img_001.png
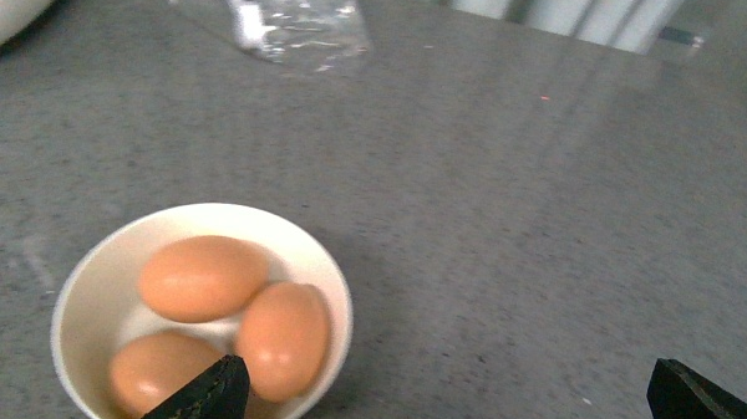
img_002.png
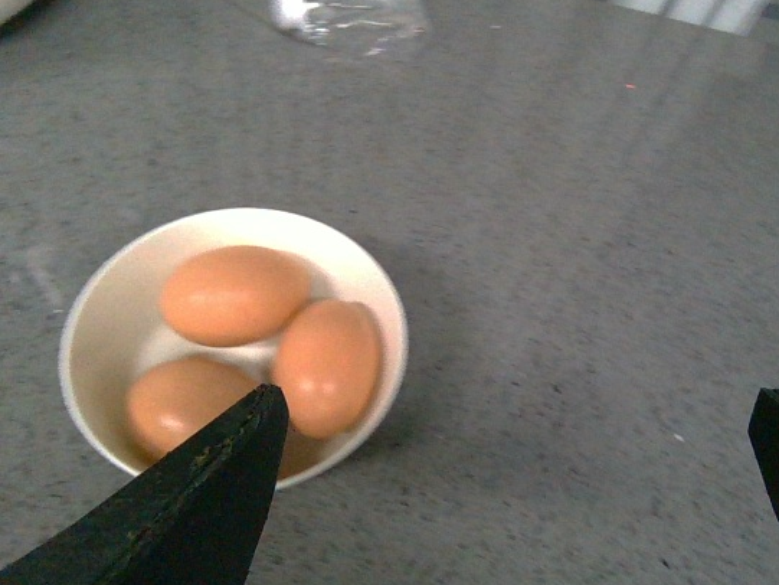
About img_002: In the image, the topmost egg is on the left.
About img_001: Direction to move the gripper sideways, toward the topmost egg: left.
